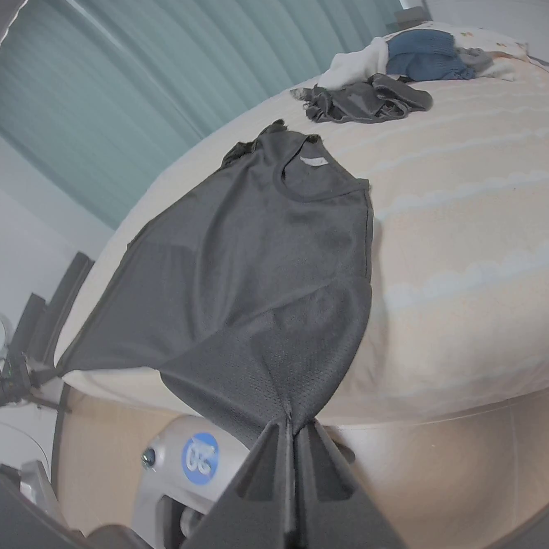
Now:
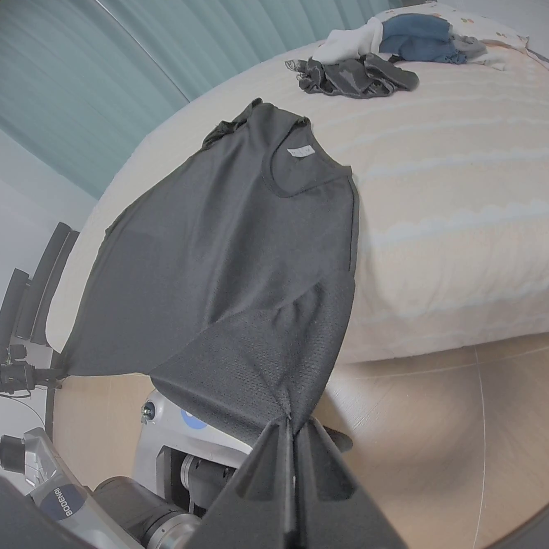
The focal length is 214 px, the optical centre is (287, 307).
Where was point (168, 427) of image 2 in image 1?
[169, 477]
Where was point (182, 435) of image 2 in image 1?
[183, 489]
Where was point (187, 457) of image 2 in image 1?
[187, 509]
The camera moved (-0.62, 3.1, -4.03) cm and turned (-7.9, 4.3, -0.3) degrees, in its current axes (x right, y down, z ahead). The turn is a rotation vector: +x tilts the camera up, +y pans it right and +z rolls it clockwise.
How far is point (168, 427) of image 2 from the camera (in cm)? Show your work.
In image 1: (169, 477)
Lens distortion: too large to triangulate
Estimated depth ≈ 38.1 cm
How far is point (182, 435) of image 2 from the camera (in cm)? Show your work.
In image 1: (183, 489)
Lens distortion: too large to triangulate
Estimated depth ≈ 36.4 cm
